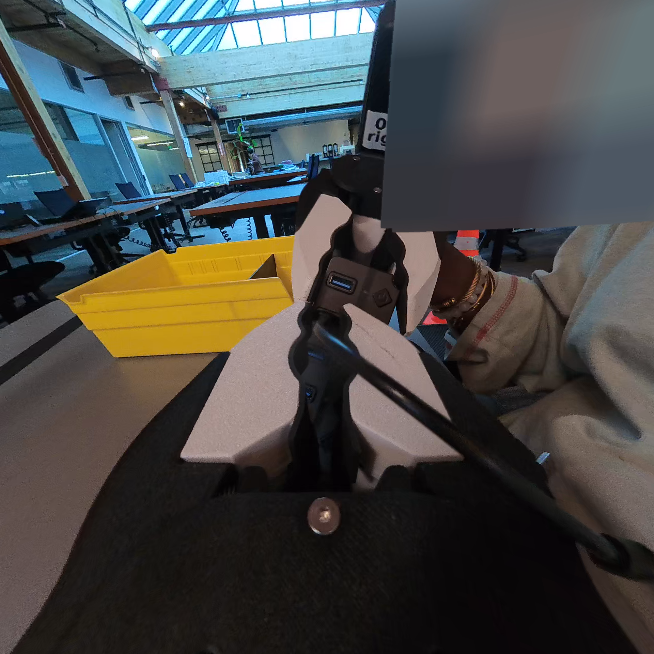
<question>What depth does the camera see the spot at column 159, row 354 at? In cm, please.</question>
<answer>~37.8 cm</answer>
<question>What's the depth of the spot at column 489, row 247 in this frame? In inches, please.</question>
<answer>~89.9 in</answer>
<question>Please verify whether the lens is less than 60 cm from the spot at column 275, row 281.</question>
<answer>yep</answer>
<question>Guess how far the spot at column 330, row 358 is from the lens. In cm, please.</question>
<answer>~15.7 cm</answer>
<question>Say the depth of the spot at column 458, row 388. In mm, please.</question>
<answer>~80 mm</answer>
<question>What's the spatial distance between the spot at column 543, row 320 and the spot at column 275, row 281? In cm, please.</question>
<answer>~28.0 cm</answer>
